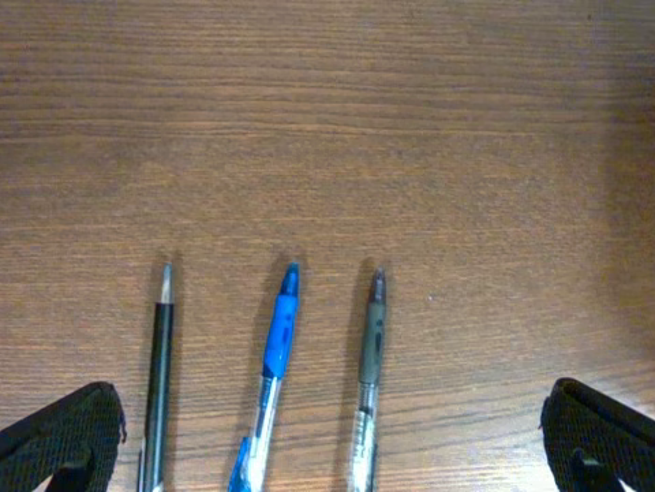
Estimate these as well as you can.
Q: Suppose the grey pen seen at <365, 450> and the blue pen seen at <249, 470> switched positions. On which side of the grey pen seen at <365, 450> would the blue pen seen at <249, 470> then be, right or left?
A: right
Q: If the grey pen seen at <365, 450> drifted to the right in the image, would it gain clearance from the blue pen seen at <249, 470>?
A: yes
